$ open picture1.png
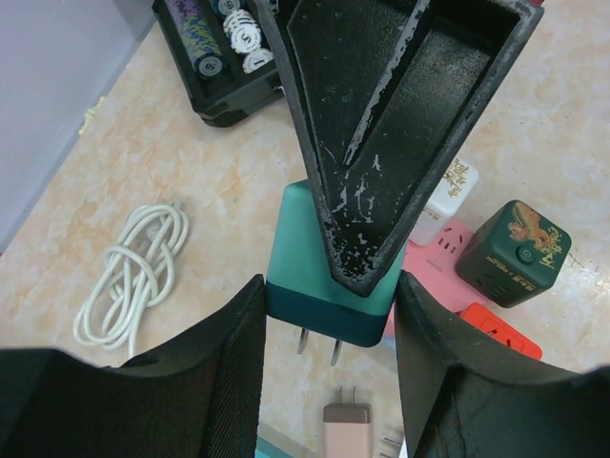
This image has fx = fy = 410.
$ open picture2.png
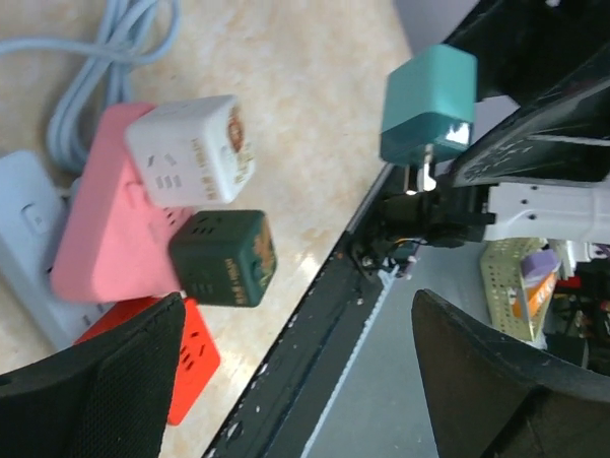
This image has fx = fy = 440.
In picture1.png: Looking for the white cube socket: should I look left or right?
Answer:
Right.
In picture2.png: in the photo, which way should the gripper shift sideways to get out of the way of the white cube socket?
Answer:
Right.
